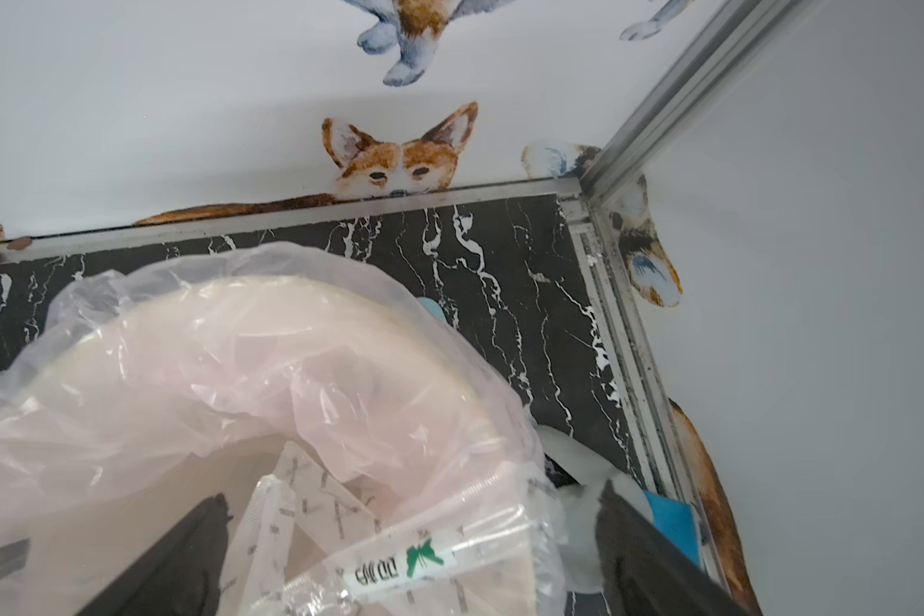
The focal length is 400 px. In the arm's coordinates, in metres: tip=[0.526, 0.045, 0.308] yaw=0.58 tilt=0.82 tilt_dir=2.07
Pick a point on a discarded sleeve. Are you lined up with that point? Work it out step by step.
Discarded sleeve: pixel (398, 571)
Going straight down, the gripper lands at: (401, 491)
Gap right in the picture ≈ -0.001 m
Gap up in the picture ≈ -0.025 m
Picture right, in the arm's axes = (cos(yaw), sin(yaw)) = (cos(0.58), sin(0.58)) = (0.836, 0.548)
Picture up, in the arm's axes = (-sin(yaw), cos(yaw)) = (-0.548, 0.836)
Move = gap right × picture right + gap up × picture up = -0.001 × (0.836, 0.548) + (-0.025) × (-0.548, 0.836) = (0.013, -0.021) m
Goal = tip + move = (0.526, 0.045) + (0.013, -0.021) = (0.539, 0.024) m
Length of the move = √(0.013² + (-0.021)²) = 0.025 m
Lined up (within 0.02 m)? 0.025 ≥ 0.02, so no
